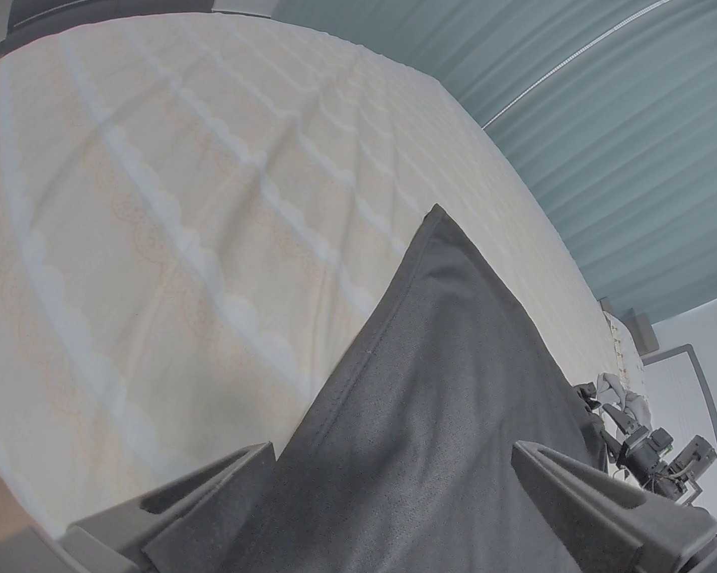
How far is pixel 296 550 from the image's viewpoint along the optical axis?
0.085 m

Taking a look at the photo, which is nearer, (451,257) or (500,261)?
(451,257)

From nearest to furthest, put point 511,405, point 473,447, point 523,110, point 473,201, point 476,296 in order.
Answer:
point 473,447 < point 511,405 < point 476,296 < point 473,201 < point 523,110

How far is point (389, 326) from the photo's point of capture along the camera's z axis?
0.182 metres

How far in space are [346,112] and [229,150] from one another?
197 millimetres

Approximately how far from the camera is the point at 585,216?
3.714ft

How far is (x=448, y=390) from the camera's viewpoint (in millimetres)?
181

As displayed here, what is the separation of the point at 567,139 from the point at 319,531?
5.500ft

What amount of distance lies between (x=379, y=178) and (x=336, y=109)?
122 millimetres

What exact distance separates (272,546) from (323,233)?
0.194 m

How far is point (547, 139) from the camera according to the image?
1.072 m

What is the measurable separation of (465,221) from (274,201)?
10.81 inches

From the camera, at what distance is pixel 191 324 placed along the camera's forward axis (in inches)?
4.75

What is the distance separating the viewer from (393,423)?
14.5cm

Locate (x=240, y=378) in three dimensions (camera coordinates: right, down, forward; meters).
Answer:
(-0.061, 0.045, 0.122)

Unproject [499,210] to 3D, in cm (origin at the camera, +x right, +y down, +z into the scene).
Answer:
(29.6, -17.0, 50.3)

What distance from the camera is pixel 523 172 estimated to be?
48.17 inches

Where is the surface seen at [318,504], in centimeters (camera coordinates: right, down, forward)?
(-2.3, 10.6, 10.2)

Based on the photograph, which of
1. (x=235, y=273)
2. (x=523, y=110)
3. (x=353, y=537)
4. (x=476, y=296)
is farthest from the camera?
(x=523, y=110)

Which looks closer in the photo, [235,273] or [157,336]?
[157,336]

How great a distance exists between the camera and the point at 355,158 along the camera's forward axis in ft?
0.881

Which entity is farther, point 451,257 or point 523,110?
point 523,110

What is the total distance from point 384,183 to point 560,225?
4.931 ft
